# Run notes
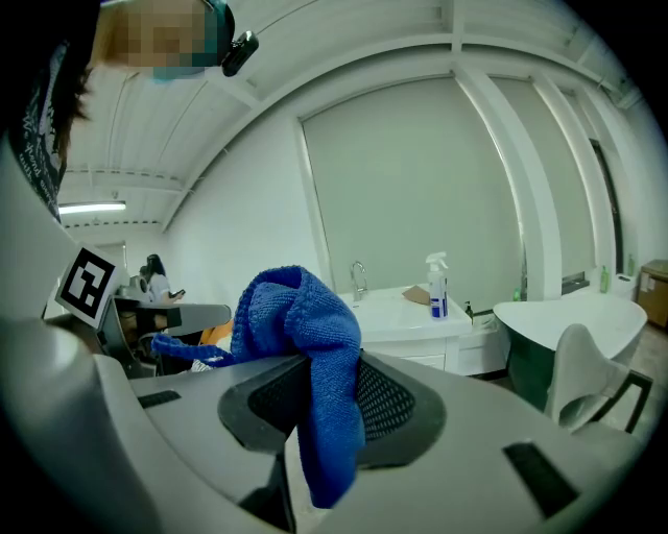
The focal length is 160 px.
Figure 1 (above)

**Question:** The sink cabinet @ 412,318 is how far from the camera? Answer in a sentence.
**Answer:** It's roughly 564 millimeters from the lens.

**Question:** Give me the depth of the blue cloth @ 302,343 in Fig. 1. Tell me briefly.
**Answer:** Around 87 millimeters.

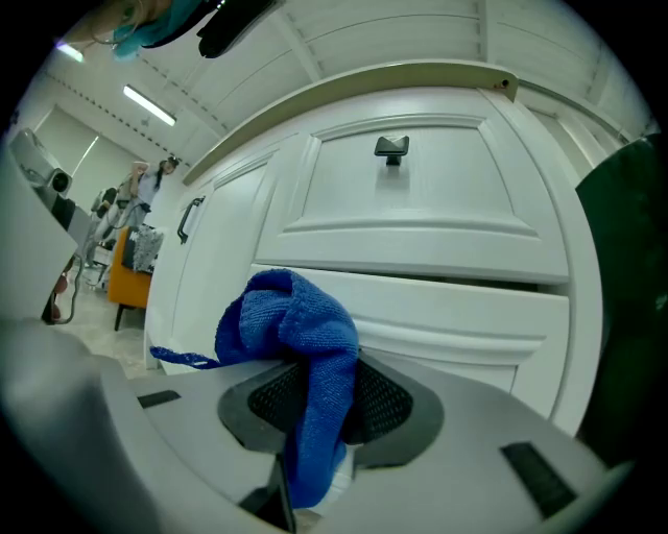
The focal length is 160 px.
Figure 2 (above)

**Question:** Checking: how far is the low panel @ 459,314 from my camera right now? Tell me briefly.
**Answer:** 81 millimeters from the camera.

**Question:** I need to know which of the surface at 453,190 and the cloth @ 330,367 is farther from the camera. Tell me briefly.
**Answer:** the surface at 453,190

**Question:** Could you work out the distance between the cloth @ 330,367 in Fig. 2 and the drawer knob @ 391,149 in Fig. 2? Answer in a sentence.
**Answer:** My estimate is 174 millimeters.

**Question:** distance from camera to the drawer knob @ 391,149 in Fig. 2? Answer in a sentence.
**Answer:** The camera is 115 millimeters from the drawer knob @ 391,149 in Fig. 2.

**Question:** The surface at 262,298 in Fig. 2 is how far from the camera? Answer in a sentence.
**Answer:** The camera is 83 millimeters from the surface at 262,298 in Fig. 2.

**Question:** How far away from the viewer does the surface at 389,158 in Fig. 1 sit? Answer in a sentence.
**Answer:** It's roughly 996 millimeters from the lens.

